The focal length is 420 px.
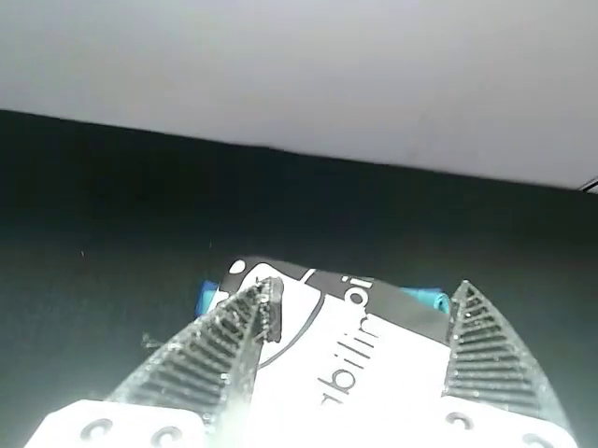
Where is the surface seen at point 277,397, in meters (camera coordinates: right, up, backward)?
(-0.009, -0.093, -0.222)

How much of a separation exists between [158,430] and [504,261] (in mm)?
364

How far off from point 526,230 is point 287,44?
27.2 centimetres

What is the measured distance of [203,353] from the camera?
97 millimetres

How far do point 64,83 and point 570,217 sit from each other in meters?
0.464

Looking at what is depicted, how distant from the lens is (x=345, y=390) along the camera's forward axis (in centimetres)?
22.6

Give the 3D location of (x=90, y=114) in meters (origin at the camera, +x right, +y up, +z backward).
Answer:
(-0.174, 0.089, -0.363)

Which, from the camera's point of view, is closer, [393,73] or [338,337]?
[338,337]

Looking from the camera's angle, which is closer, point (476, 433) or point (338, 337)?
point (476, 433)

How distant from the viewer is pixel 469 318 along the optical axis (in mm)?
109

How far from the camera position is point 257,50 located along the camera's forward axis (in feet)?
1.011

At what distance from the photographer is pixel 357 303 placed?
252 mm

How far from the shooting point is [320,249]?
346 mm

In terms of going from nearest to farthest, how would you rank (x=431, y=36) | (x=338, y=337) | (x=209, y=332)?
(x=209, y=332)
(x=338, y=337)
(x=431, y=36)

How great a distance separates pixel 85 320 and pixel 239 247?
11.8 centimetres

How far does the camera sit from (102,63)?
323mm

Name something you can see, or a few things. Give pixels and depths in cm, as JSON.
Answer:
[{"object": "folded shirt", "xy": [374, 358], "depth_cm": 23.4}, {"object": "blue shirt", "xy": [425, 299], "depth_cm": 28.0}]

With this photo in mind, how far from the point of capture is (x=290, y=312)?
0.238 m
